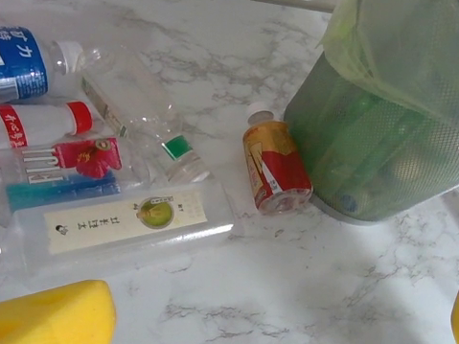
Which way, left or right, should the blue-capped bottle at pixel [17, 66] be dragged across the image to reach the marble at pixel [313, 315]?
right
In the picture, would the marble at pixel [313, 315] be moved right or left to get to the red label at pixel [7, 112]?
left
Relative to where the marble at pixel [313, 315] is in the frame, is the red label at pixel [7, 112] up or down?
up
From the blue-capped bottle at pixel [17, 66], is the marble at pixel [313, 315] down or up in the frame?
down
